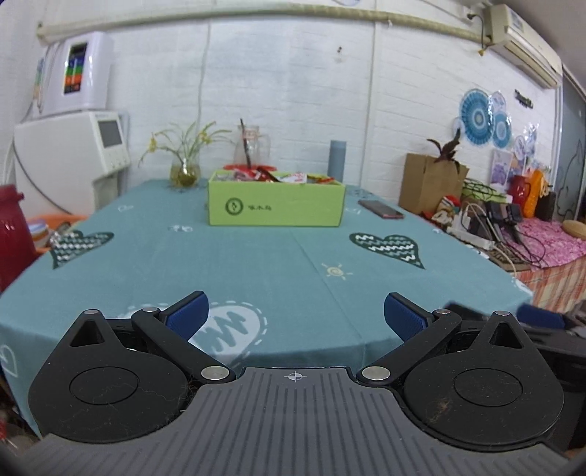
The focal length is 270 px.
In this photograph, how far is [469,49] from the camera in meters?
0.988

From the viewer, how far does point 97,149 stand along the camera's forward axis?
2.108ft

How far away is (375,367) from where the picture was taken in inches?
2.47

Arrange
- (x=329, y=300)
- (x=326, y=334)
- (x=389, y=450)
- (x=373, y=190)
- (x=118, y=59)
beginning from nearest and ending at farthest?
(x=389, y=450) < (x=326, y=334) < (x=329, y=300) < (x=118, y=59) < (x=373, y=190)

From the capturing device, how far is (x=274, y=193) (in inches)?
20.75

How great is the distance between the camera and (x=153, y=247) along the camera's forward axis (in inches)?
16.02

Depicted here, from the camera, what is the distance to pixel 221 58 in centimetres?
83.6

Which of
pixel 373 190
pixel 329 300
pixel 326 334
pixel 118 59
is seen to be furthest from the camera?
pixel 373 190

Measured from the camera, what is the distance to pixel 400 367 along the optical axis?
0.205ft

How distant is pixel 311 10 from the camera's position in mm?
791

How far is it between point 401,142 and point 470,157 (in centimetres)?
46.8

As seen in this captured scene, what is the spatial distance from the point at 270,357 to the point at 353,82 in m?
1.051

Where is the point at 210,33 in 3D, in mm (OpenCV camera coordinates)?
(-332, -733, 787)

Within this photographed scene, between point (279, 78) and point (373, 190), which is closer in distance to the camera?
point (279, 78)

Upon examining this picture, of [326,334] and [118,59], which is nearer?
[326,334]

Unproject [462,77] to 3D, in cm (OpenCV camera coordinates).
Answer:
(82.9, -77.4, 104.0)

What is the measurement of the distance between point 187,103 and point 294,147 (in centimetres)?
44.4

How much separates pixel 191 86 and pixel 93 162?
44.4 centimetres

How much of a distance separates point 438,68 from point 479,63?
1.127 feet

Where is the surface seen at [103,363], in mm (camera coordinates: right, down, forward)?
(-54, 36, 54)

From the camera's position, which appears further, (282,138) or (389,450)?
(282,138)

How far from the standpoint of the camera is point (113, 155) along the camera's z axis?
73.7 cm

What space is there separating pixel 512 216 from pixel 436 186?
37.8 centimetres
